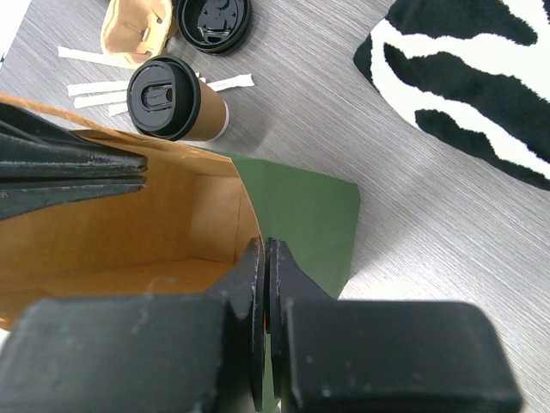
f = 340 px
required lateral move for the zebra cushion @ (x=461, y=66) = Right
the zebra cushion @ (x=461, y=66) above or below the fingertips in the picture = Above
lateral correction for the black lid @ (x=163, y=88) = Left
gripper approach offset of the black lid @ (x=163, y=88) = 0.223 metres
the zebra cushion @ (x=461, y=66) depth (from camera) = 0.277 metres
